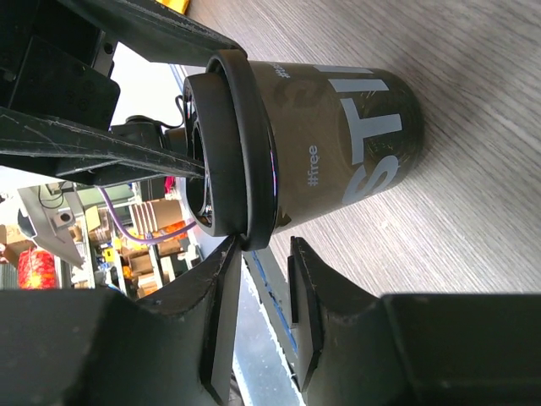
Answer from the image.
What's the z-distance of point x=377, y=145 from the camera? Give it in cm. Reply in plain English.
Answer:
The camera sees point x=377, y=145 at a depth of 14.5 cm.
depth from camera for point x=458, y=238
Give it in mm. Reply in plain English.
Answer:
Point x=458, y=238 has a depth from the camera of 161 mm.
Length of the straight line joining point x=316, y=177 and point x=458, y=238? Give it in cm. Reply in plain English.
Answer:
In the real scene, point x=316, y=177 and point x=458, y=238 are separated by 8.4 cm, point to point.
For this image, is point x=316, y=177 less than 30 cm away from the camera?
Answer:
Yes.
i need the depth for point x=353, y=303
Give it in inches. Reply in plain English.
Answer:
Seen from the camera, point x=353, y=303 lies at a depth of 2.9 in.
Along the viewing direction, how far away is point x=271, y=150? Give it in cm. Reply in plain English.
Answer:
Point x=271, y=150 lies at roughly 11.5 cm from the camera.
